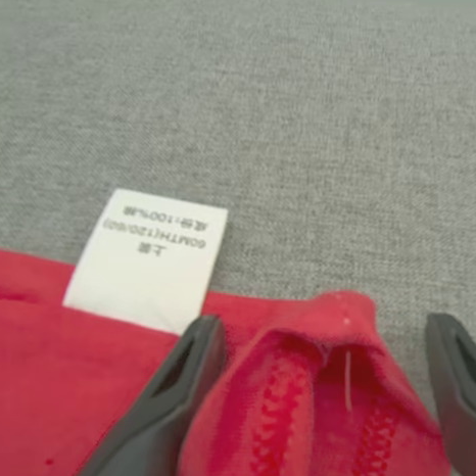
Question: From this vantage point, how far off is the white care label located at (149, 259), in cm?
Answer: 10.8

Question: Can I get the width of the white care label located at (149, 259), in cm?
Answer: 2.8

